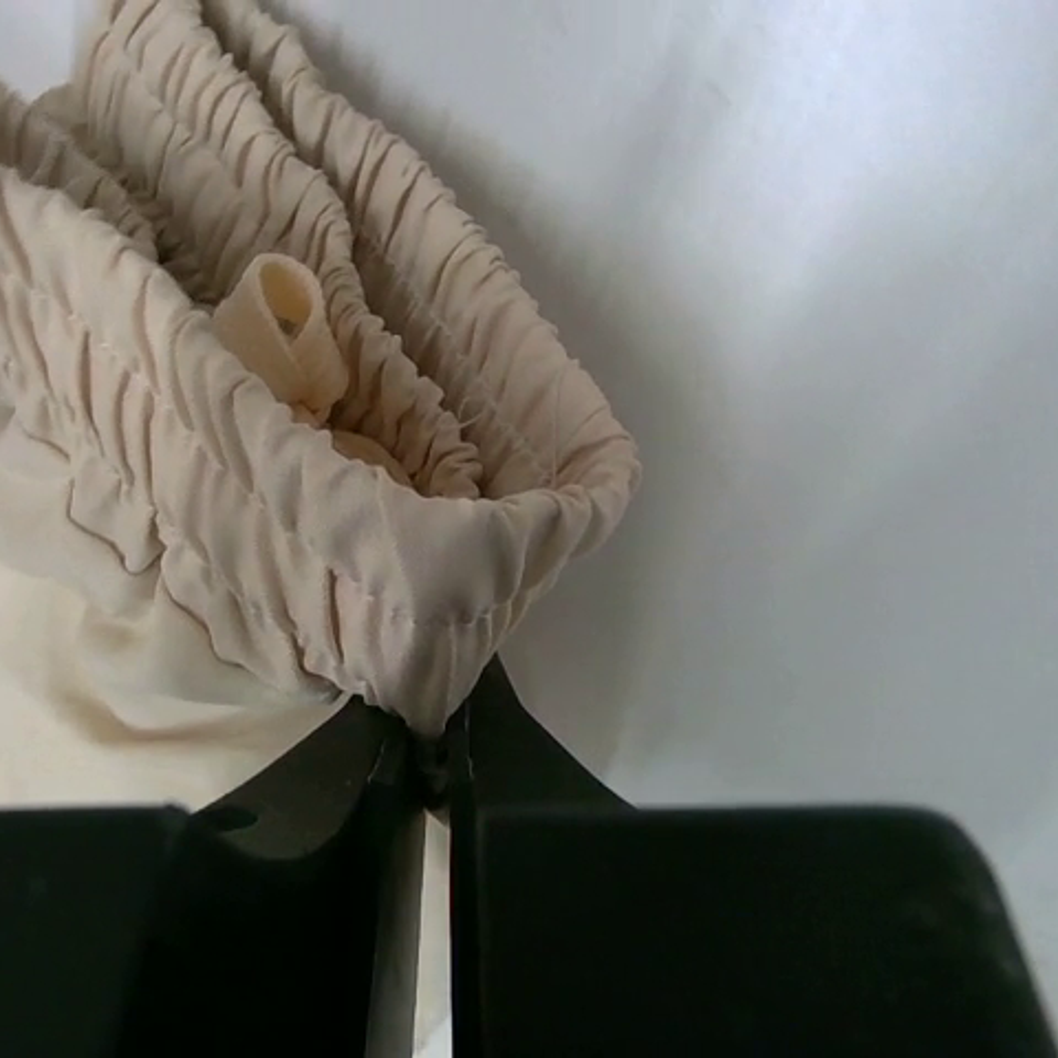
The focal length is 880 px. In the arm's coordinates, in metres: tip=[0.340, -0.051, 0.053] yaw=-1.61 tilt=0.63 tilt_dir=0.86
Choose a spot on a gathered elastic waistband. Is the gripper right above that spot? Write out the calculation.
Gathered elastic waistband: pixel (272, 508)
Where the gripper would land: (521, 572)
Error right in the picture ≈ -0.011 m
Error up in the picture ≈ 0.035 m
Picture right, in the arm's axes = (cos(yaw), sin(yaw)) = (cos(-1.61), sin(-1.61)) = (-0.039, -0.999)
Picture up, in the arm's axes = (-sin(yaw), cos(yaw)) = (0.999, -0.039)
Move = error right * picture right + error up * picture up = -0.011 * (-0.039, -0.999) + 0.035 * (0.999, -0.039) = (0.035, 0.010) m
New position = tip + move = (0.340, -0.051) + (0.035, 0.010) = (0.375, -0.041) m
Length of the move = sqrt(0.035^2 + 0.010^2) = 0.036 m
Lined up (within 0.02 m)? 0.036 >= 0.02, so no
